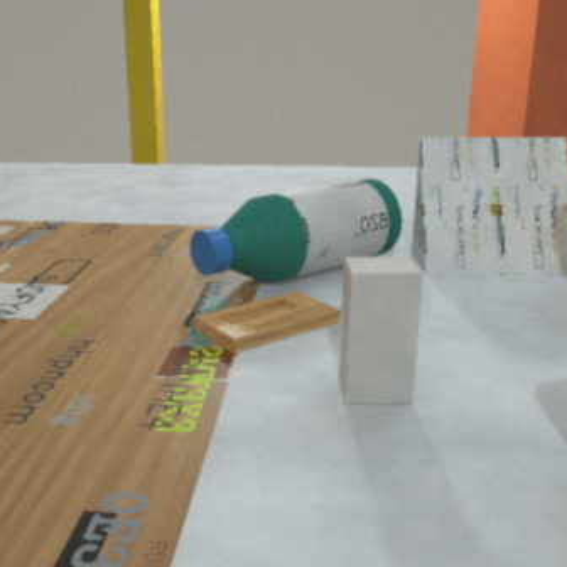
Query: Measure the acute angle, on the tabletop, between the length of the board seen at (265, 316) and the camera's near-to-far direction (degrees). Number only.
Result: 52
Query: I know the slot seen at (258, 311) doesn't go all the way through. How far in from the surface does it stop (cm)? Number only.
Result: 0.4
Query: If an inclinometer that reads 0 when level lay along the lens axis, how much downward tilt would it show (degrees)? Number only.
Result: 19
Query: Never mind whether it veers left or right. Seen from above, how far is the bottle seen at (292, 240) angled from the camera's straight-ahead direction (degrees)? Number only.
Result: 49
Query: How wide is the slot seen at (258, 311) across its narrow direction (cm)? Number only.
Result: 1.7
